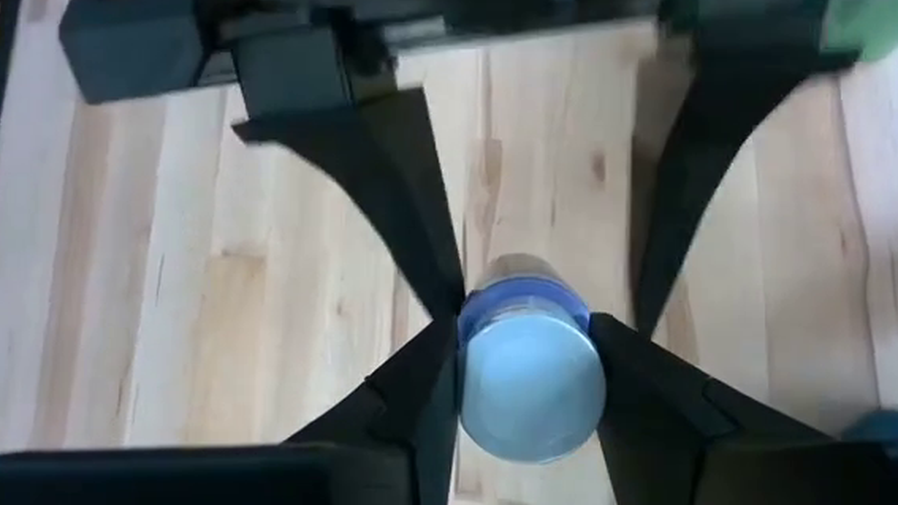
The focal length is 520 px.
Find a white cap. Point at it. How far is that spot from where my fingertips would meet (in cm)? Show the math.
Where the fingertips would meet: pixel (533, 345), depth ≈ 10.9 cm
White cap: pixel (534, 398), depth ≈ 9.0 cm
Forward = object depth - fingertip depth = 9.0 - 10.9 = -1.9 cm
Right of the fingertips ≈ -0.2 cm
Down from the fingertips ≈ 0.6 cm
Total distance = √(forward² + right² + down²) = √((-1.9)² + (-0.2)² + 0.6²) = 2.0 cm
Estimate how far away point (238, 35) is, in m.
0.10
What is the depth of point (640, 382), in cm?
7.8
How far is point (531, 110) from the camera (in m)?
0.33
